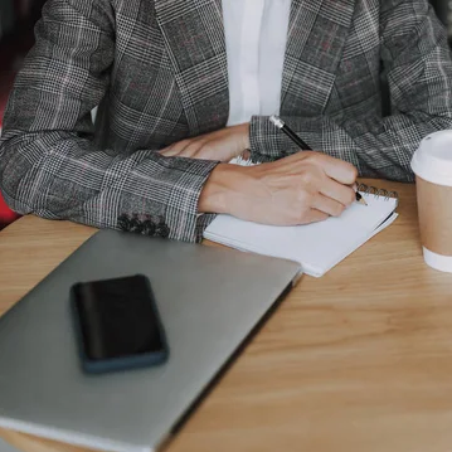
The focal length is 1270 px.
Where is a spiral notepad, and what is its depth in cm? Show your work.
Position in the image: (312, 237)
Edge pixels: (207, 237), (395, 217)
Apparent span = sqrt((395 - 207)**2 + (237 - 217)**2) = 189 px
Physical span ~ 19.2 cm
Depth = focal length * physical span / apparent span = 1270 * 19.2 / 189 = 129.0 cm
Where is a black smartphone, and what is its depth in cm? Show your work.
Position in the image: (118, 325)
Edge pixels: (96, 281), (139, 367)
Apparent span = sqrt((139 - 96)**2 + (367 - 281)**2) = 96 px
Physical span ~ 8.3 cm
Depth = focal length * physical span / apparent span = 1270 * 8.3 / 96 = 109.8 cm
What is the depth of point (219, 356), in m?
1.09
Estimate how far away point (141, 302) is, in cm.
113.8
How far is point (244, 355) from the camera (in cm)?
112.3
